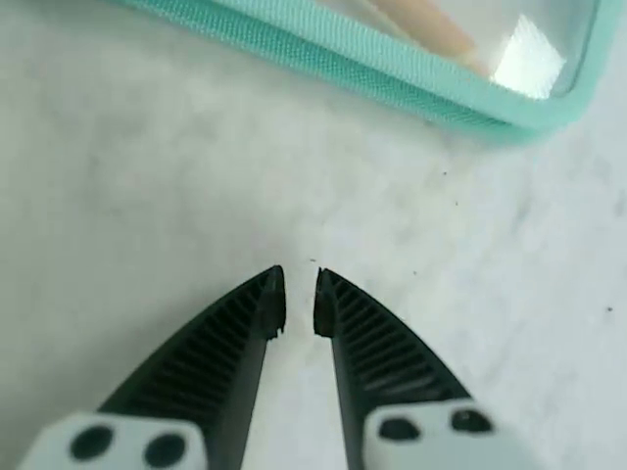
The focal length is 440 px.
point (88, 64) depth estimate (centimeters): 16.1
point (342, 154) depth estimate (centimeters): 18.3
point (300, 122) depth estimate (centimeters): 17.8
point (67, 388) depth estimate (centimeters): 15.3
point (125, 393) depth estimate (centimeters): 8.7
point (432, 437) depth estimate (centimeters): 7.3
